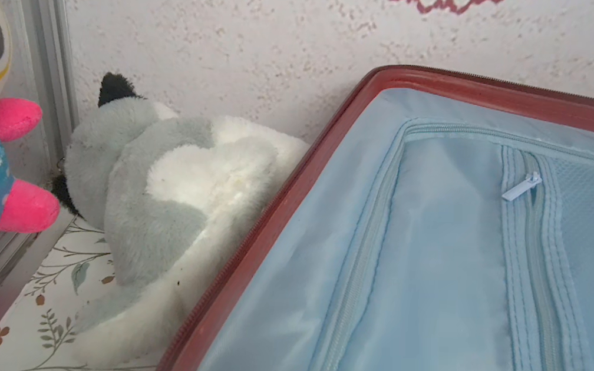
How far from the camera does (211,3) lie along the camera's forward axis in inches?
15.51

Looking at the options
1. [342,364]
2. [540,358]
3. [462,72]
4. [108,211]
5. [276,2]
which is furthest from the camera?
[462,72]

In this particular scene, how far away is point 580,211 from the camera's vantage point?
0.263 metres

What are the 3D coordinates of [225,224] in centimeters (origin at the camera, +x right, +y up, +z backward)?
(-3.9, -1.9, -20.0)

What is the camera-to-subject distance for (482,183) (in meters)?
0.271

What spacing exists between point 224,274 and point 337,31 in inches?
12.26

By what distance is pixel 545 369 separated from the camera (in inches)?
6.65

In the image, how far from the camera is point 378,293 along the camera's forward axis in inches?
6.92

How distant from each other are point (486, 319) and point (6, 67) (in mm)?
290

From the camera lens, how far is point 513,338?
0.581ft

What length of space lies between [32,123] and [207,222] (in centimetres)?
16.0

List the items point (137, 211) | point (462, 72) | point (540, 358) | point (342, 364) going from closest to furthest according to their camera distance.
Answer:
point (342, 364) → point (540, 358) → point (137, 211) → point (462, 72)

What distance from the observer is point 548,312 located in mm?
193

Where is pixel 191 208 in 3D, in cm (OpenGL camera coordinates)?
(-5.5, -1.1, -19.5)

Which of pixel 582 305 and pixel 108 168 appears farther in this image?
pixel 108 168

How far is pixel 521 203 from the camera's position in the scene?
0.261 meters

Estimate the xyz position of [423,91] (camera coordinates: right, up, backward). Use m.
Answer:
(0.101, 0.073, -0.367)

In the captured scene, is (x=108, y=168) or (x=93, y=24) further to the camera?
(x=93, y=24)

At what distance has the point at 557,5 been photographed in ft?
1.342

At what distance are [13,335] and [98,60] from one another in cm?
29.8

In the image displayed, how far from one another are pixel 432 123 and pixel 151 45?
286 mm

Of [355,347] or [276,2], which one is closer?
[355,347]

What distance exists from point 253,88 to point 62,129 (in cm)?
22.4
